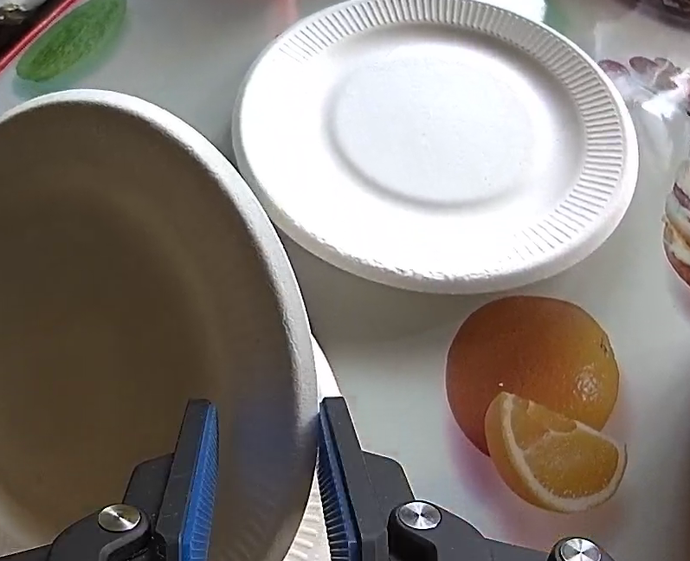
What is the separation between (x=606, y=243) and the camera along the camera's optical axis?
200 mm

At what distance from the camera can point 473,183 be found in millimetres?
210

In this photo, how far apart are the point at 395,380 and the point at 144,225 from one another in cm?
9.8

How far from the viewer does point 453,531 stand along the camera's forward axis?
76 millimetres

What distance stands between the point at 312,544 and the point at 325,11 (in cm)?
24.0

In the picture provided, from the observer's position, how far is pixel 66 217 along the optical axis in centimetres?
14.4

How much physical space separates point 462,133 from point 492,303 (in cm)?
7.8

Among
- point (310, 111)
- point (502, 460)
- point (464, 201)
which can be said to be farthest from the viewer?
point (310, 111)

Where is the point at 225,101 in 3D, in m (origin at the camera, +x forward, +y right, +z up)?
(0.250, -0.058, 0.089)

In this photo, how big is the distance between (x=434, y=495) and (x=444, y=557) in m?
0.098

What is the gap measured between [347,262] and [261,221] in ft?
0.216

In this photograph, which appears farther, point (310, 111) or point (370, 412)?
point (310, 111)

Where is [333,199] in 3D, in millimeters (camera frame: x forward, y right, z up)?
(205, -4, 31)

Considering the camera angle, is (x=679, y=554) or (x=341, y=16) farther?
(x=341, y=16)

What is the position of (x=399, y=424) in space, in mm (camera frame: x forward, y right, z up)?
(175, 19, -48)

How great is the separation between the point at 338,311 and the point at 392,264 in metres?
0.029

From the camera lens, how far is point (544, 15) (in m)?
0.267

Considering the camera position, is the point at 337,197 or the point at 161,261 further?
the point at 337,197

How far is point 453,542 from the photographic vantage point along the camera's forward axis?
0.074 meters

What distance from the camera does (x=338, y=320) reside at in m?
0.193

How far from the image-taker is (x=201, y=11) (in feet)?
0.951

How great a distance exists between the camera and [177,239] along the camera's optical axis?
133 mm

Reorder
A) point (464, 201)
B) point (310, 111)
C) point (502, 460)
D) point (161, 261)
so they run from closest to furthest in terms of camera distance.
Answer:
point (161, 261)
point (502, 460)
point (464, 201)
point (310, 111)
